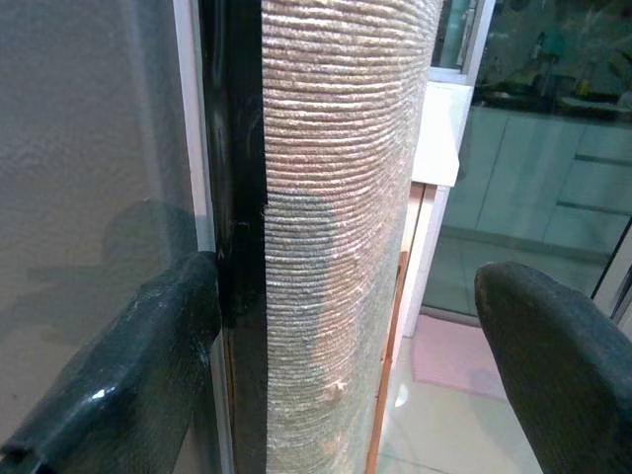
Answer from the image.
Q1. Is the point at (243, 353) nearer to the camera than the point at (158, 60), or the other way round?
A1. point at (158, 60)

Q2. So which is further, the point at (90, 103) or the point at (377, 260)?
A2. point at (377, 260)

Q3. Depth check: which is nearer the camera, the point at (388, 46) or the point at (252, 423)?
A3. point at (388, 46)

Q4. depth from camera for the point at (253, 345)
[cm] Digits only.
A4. 9.8

